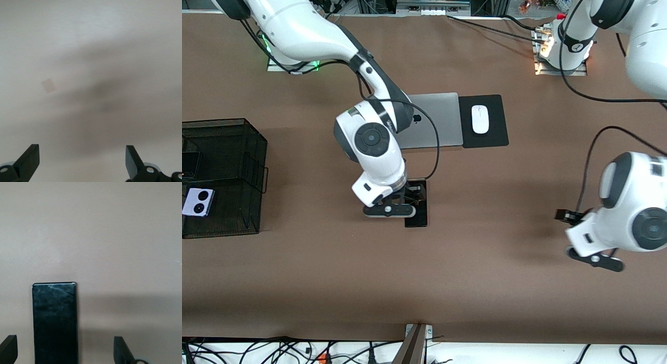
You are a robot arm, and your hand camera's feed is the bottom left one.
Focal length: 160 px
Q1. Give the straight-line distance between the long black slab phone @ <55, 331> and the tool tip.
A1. 10.0 centimetres

